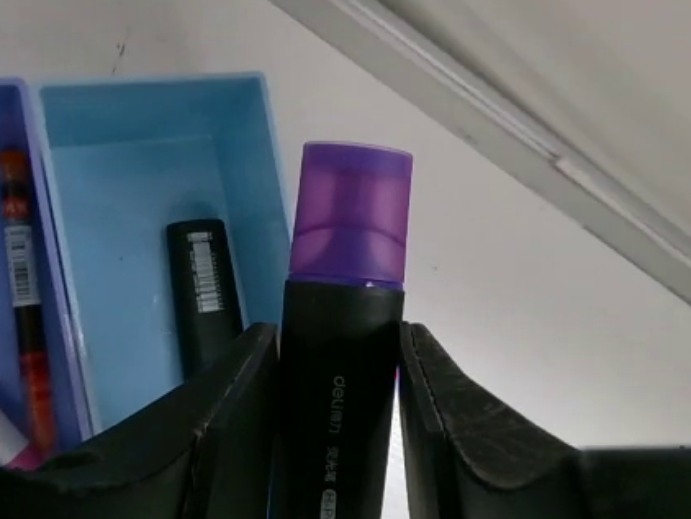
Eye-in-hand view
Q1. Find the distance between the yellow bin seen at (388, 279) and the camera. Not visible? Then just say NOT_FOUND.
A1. NOT_FOUND

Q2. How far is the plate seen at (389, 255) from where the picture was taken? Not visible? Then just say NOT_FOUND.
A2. NOT_FOUND

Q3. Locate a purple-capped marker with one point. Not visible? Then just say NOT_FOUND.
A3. (347, 215)

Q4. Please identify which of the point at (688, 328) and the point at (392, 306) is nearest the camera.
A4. the point at (392, 306)

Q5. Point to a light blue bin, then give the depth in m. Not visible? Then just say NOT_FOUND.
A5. (113, 231), 0.261m

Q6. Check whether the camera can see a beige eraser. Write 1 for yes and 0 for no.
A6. 0

